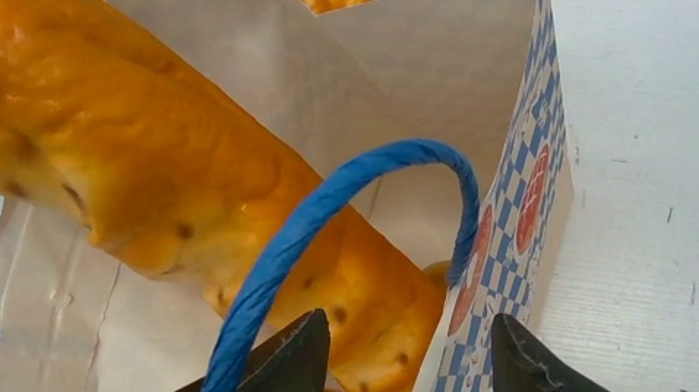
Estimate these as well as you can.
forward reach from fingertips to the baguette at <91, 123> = 5.2 centimetres
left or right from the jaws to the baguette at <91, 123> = left
